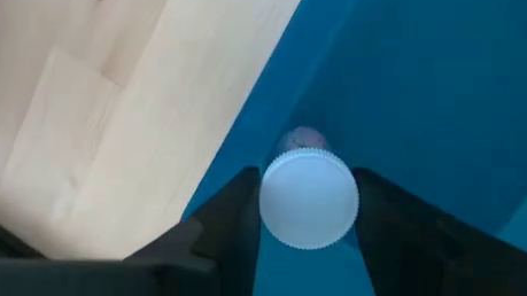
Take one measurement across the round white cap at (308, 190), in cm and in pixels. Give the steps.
Real size: about 2.9 cm
Opposite edges: (308, 148), (308, 249)
Size in pixels = 249 - 148 = 101 px
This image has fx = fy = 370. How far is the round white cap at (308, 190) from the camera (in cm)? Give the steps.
Distance from the camera = focal length * real size / size in pixels = 370 * 2.9 / 101 = 10.6 cm
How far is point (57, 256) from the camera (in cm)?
21.0
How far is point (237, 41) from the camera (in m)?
0.17
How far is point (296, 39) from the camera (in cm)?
16.6
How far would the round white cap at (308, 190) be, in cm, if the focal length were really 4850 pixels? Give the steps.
Distance from the camera = focal length * real size / size in pixels = 4850 * 2.9 / 101 = 139.3 cm
